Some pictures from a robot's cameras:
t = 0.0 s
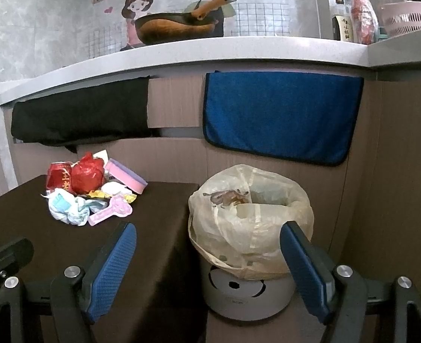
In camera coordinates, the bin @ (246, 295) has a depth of 407 mm.
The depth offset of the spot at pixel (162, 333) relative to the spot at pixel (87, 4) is -737 mm.
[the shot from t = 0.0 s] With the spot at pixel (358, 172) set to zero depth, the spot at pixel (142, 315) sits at -280 mm.
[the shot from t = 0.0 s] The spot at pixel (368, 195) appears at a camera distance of 474 mm.
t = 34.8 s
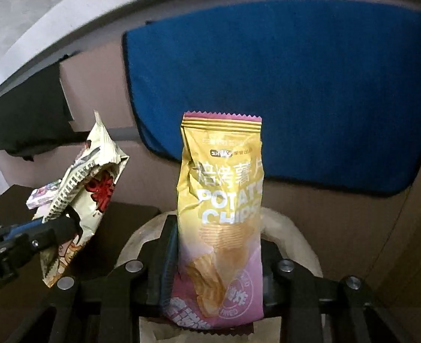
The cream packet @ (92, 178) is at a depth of 153 mm.
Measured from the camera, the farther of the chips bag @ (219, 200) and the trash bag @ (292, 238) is the trash bag.
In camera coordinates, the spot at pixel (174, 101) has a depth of 258 mm.
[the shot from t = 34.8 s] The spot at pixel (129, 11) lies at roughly 212 mm from the camera.
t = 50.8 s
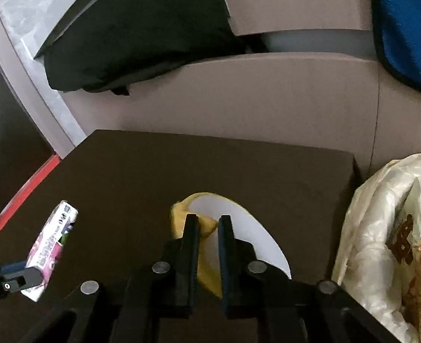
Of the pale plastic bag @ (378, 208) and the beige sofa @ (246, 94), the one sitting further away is the beige sofa.
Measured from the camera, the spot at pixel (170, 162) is 344 mm away.
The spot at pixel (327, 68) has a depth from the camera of 198 mm.
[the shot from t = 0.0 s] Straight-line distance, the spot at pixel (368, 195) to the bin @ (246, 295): 372 mm.
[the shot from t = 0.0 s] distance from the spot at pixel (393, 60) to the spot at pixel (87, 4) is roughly 1542 mm
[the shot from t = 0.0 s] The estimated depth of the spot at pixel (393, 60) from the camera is 297 mm.
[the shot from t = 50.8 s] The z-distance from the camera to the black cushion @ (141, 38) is 276 mm.
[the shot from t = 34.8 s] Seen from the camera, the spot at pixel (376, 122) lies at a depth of 189 mm.
